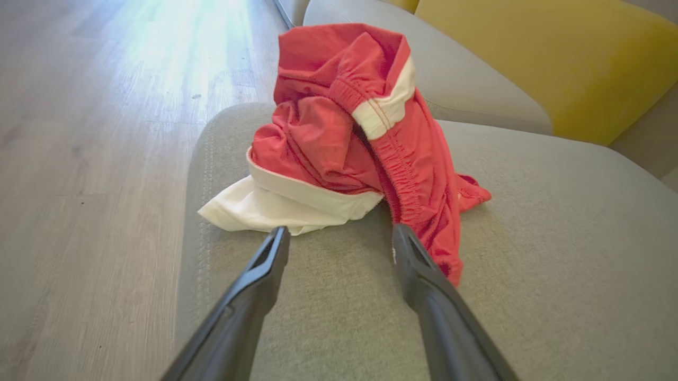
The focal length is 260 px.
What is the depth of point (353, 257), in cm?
20.2
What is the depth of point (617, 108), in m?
0.742
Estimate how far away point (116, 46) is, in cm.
105.7
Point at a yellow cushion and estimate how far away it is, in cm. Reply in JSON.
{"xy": [585, 52], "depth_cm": 72.2}
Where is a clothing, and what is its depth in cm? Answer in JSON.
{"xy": [330, 164], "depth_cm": 17.6}
